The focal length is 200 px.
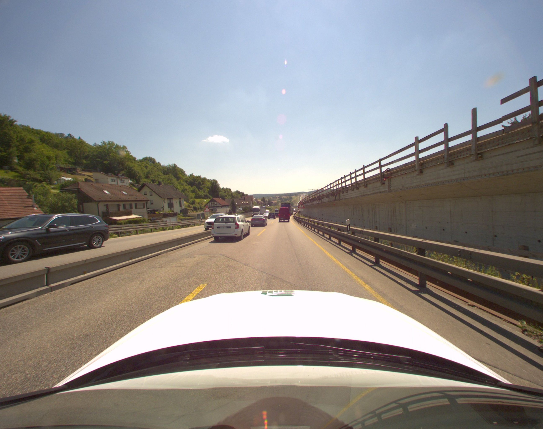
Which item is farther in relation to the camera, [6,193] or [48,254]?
[6,193]

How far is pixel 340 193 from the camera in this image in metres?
21.9

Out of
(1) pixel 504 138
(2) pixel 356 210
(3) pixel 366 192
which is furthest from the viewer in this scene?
(2) pixel 356 210

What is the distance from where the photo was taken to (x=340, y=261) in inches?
246

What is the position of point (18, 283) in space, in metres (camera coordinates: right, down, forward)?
(-4.65, 1.25, 3.68)

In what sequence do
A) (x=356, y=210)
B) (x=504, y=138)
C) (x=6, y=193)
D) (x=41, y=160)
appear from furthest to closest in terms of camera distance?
(x=41, y=160) → (x=6, y=193) → (x=356, y=210) → (x=504, y=138)

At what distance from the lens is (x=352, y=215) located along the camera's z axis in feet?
70.2

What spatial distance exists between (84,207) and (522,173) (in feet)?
175

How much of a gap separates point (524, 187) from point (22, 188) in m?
63.0

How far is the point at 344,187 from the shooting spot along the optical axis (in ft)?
67.0

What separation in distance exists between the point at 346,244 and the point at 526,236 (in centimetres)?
603

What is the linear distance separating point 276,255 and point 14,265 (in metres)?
8.47

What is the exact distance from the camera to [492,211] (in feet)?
24.4

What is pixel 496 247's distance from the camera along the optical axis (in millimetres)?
7371

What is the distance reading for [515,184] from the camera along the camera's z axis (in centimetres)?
629

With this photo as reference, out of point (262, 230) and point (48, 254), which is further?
point (262, 230)

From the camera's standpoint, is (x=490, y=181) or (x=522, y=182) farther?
(x=490, y=181)

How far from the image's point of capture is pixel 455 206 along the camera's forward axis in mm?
8976

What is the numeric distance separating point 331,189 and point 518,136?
19.5m

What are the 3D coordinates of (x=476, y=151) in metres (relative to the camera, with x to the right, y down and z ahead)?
(6.84, -2.08, 6.90)

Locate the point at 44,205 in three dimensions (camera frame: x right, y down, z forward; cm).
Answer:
(-3733, -122, 3283)

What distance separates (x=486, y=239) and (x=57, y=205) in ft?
162

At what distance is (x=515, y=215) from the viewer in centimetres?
671
